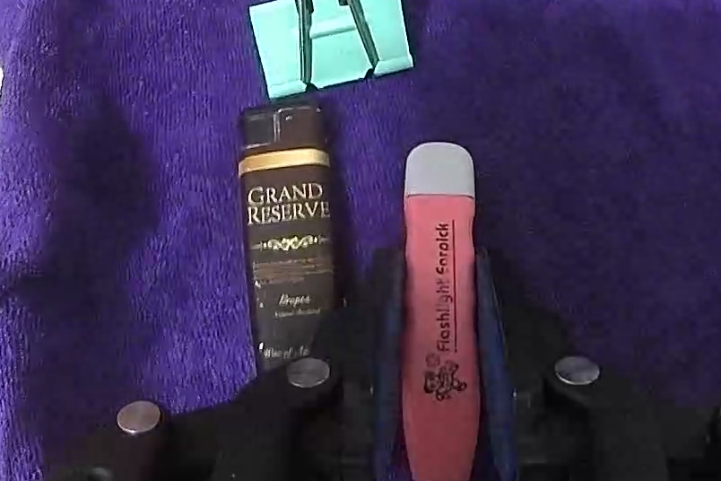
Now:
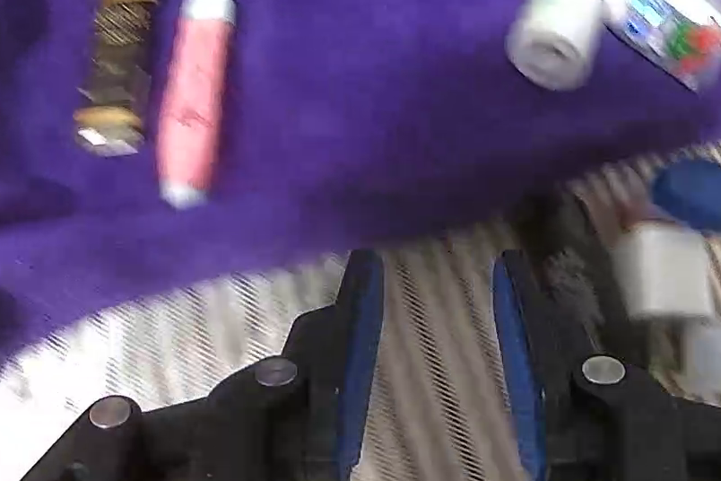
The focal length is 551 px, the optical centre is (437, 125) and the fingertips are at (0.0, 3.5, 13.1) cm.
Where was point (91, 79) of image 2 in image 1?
[244, 294]
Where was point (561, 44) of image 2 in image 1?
out of view
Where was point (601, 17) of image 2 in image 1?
out of view
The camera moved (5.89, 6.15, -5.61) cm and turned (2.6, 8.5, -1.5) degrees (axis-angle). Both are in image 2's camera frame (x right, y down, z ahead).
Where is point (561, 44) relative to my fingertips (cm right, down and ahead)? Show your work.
In image 1: out of view, so can't triangulate
Depth ≈ 18.7 cm
Right of the camera = (x − centre x) × depth / focal length = (561 − 437) × 18.7 / 551 = 4.2 cm
Down from the camera = (y − centre y) × depth / focal length = (44 − 125) × 18.7 / 551 = -2.7 cm
From the fingertips = (right, down, depth) − fingertips = (4.2, -2.7, 18.7) − (0.0, 3.5, 13.1) = (4.2, -6.2, 5.6) cm
Between the fingers? no
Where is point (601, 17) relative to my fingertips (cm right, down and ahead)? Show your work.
In image 1: out of view, so can't triangulate
Depth ≈ 20.3 cm
Right of the camera ≈ 6.3 cm
Down from the camera ≈ -4.2 cm
From the fingertips = (right, down, depth) − fingertips = (6.3, -4.2, 20.3) − (0.0, 3.5, 13.1) = (6.3, -7.7, 7.2) cm
Between the fingers? no
